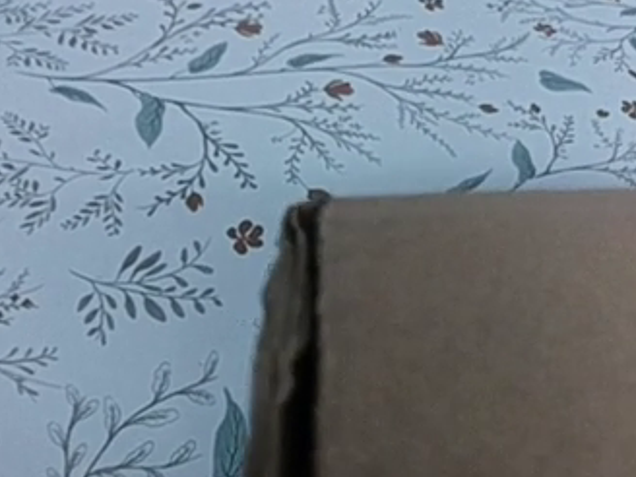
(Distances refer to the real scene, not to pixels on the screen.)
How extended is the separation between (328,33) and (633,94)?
0.185 metres

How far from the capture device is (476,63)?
36.6 centimetres

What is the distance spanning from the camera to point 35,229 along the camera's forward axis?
287 mm

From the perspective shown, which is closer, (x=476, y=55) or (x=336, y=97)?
(x=336, y=97)

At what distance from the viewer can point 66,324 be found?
10.20 inches

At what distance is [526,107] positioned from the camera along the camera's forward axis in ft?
1.136

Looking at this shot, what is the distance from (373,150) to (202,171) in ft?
0.271

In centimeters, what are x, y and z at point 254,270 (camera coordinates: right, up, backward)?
(-2.6, -1.3, -27.7)

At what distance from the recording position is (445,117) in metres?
0.337

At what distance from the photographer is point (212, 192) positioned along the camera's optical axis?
0.301 metres

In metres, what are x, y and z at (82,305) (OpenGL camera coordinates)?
(-0.099, -0.026, -0.265)

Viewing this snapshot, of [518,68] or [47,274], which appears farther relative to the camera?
[518,68]

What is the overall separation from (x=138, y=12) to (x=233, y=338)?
23.1 cm

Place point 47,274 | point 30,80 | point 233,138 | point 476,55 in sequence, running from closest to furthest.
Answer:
point 47,274, point 233,138, point 30,80, point 476,55

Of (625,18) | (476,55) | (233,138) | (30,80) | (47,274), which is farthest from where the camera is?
(625,18)

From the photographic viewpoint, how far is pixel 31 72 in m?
0.350

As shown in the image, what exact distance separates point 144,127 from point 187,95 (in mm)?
29

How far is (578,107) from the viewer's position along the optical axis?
35.0 centimetres

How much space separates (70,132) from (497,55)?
0.242 m

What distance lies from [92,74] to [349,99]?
14.4cm

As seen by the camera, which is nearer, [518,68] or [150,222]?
[150,222]

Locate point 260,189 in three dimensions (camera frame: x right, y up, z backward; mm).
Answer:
(-26, 23, -303)

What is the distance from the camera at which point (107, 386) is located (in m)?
0.244
